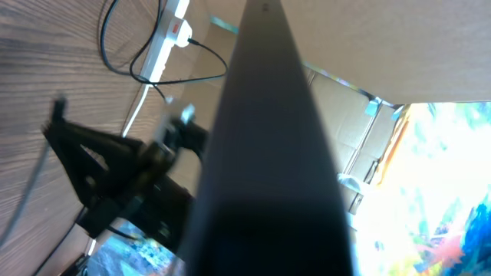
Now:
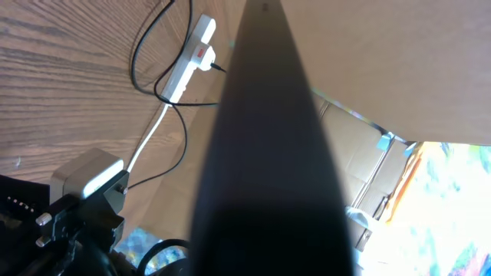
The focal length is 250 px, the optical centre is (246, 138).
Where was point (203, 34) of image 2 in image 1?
[176, 7]
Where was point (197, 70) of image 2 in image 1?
[175, 47]
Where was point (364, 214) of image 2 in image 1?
[355, 179]
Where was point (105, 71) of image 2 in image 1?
[72, 53]
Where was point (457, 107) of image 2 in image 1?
[439, 66]
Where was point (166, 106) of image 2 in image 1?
[147, 86]
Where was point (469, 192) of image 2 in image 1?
[455, 150]
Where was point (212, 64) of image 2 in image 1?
[190, 40]
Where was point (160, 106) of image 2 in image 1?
[141, 88]
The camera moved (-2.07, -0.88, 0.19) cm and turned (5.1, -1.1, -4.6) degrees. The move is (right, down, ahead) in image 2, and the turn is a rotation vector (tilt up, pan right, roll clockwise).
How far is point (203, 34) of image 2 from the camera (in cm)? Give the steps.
Match in image 1: (176, 7)
Lens distortion: small
Without the rotation = (176, 7) rotated by (-5.1, 1.1, 4.6) degrees = (193, 30)
Parallax in x = 193 - 203 = -10 px
Pixels from centre = 193 - 246 = -53 px
Depth = (focal length * move right - pixels from centre * move ahead) / parallax = (250 * (-2.07) - (-53) * 0.19) / (-10) = (-517.5 - (-10.07)) / (-10) = -507.43 / (-10) = 50.7 cm
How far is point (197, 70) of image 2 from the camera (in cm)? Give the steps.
Match in image 1: (175, 47)
Lens distortion: small
Without the rotation = (175, 47) rotated by (-5.1, 1.1, 4.6) degrees = (188, 67)
Parallax in x = 188 - 197 = -9 px, too small to triangulate
Estimated depth: about 70.0 cm
